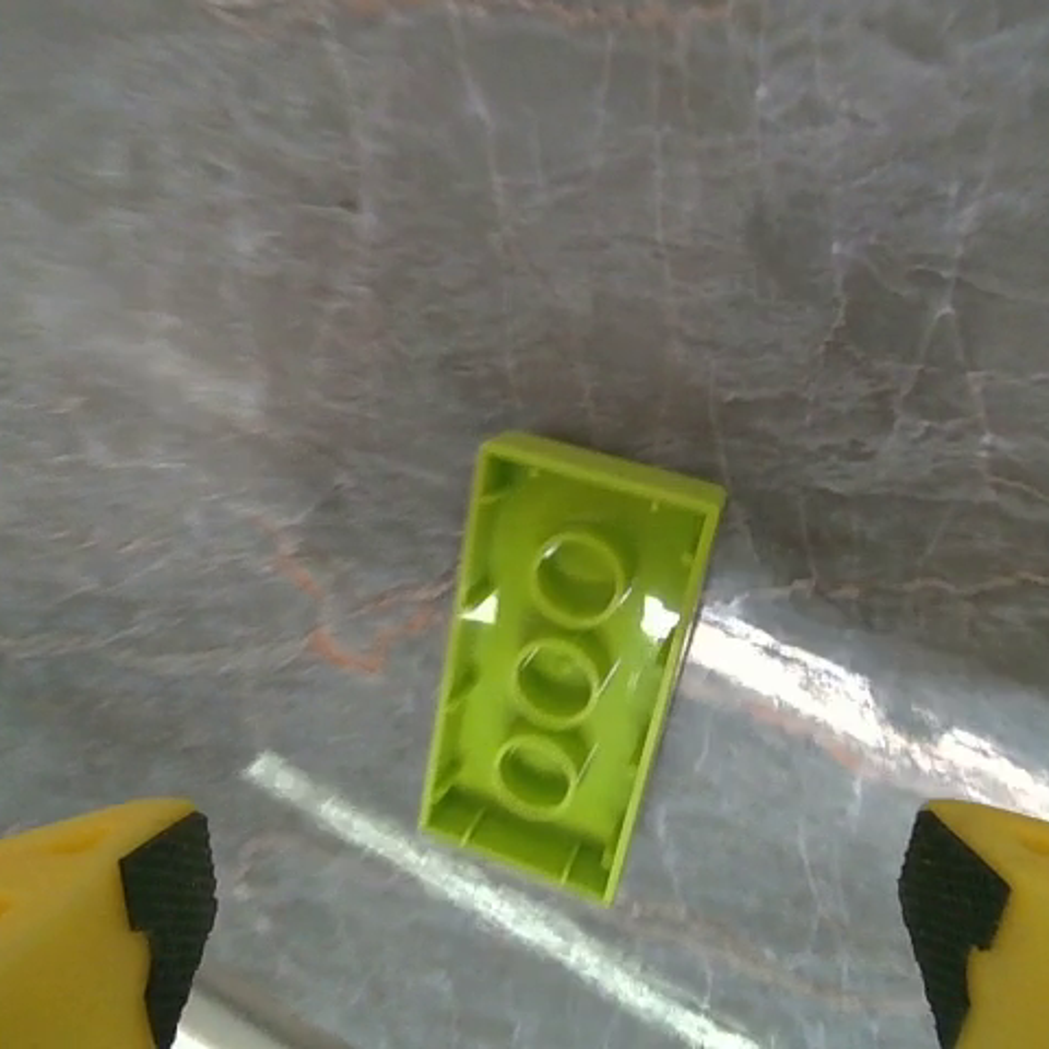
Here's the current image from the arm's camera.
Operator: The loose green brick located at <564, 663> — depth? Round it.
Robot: 0.12 metres
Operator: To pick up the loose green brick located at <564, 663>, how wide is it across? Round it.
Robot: 0.03 metres
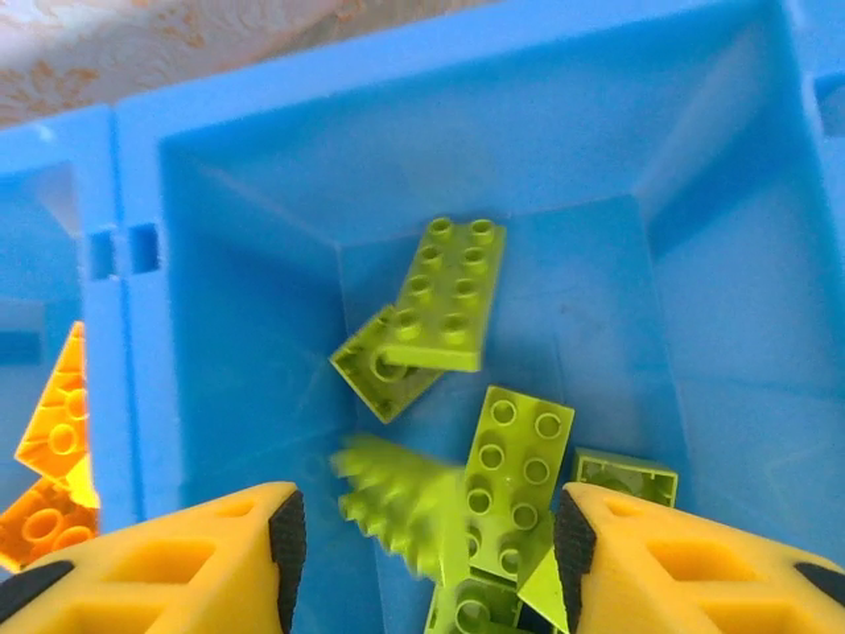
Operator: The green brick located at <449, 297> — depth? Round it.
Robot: 0.18 metres
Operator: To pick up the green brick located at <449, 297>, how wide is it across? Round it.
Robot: 0.03 metres
